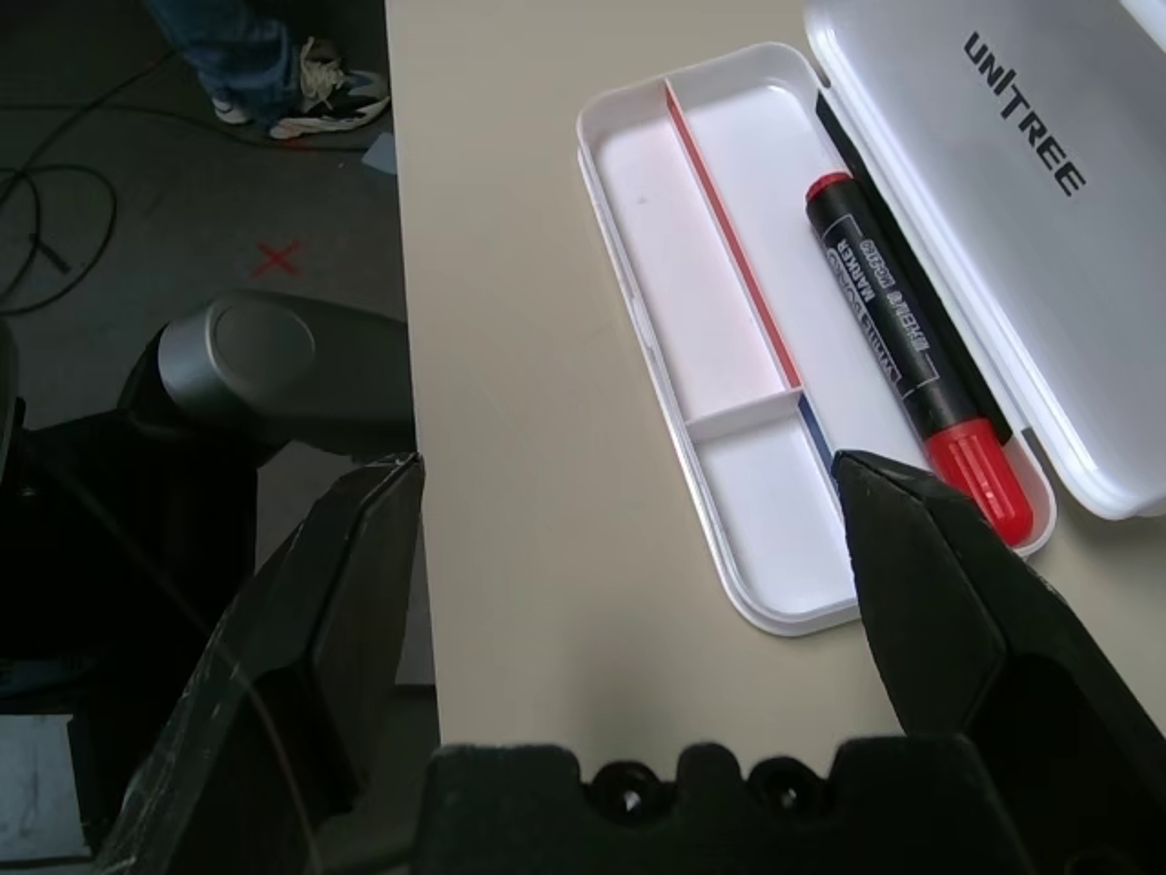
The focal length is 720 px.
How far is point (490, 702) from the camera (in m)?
0.198
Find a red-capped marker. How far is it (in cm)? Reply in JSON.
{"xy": [966, 454], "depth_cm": 18.8}
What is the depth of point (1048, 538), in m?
0.190
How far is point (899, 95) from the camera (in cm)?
21.9
